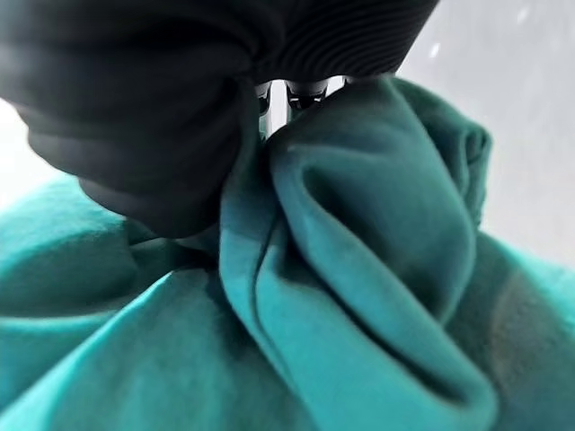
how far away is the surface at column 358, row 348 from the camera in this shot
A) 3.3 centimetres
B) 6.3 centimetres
B
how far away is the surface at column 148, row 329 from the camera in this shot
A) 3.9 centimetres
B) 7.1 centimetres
B
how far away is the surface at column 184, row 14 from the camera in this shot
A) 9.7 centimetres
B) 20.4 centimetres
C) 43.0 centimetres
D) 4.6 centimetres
D
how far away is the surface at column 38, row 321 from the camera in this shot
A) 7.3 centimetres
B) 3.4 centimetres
A
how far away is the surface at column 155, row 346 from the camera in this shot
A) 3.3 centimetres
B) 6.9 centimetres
B
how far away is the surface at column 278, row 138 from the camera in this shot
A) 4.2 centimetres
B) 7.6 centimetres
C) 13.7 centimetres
B
